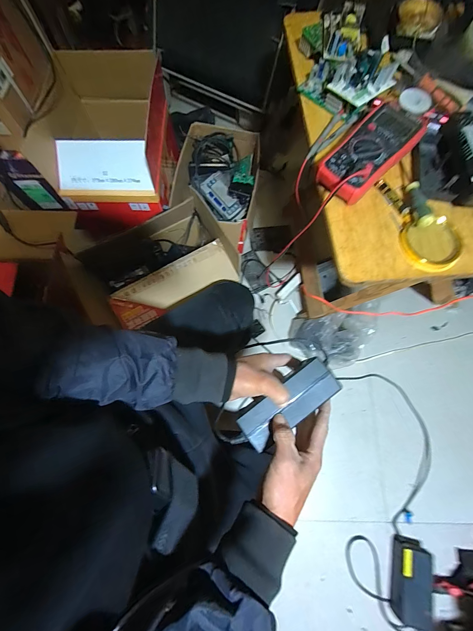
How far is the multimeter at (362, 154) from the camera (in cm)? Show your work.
Endpoints: (328, 190), (406, 112)
Actual span ≈ 18.3 cm
Apparent span = sqrt((406 - 328)^2 + (190 - 112)^2) = 110 px
Focal length ≈ 280 px
Depth = focal length * actual span / apparent span = 280 * 18.3 / 110 = 46.6 cm
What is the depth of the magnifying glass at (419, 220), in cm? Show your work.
Endpoints: (382, 180), (449, 269)
Actual span ≈ 18.0 cm
Apparent span = sqrt((449 - 382)^2 + (269 - 180)^2) = 111 px
Depth = focal length * actual span / apparent span = 280 * 18.0 / 111 = 45.4 cm
